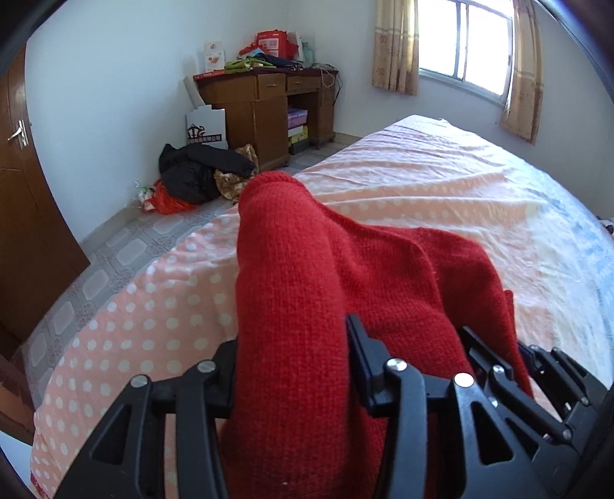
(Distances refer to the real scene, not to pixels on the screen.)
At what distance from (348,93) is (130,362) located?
2.382 m

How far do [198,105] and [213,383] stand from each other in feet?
5.921

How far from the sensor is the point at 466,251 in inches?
5.67

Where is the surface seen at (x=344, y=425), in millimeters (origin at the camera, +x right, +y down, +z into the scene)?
(17, 61, 72)

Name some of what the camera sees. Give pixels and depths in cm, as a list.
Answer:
- black jacket (200, 169): 122.6 cm
- orange-red bag (169, 202): 123.3 cm
- white paper bag (207, 127): 131.7 cm
- brown wooden desk (261, 104): 119.0 cm
- bed (441, 184): 25.8 cm

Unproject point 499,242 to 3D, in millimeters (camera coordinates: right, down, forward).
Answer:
(231, -23, 198)

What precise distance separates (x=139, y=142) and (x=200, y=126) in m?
0.436

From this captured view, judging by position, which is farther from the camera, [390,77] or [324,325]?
[390,77]

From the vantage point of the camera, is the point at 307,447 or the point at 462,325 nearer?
the point at 307,447

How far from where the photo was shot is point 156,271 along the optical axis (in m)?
0.165

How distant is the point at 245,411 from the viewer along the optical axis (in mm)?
67

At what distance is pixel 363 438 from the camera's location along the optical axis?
0.074 metres

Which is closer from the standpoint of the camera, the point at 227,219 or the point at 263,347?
the point at 263,347

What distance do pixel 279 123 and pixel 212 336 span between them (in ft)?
5.259

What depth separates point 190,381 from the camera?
6.6 centimetres

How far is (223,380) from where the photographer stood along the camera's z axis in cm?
7.4

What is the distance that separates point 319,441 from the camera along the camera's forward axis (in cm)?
6.3

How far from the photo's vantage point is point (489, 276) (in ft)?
0.405
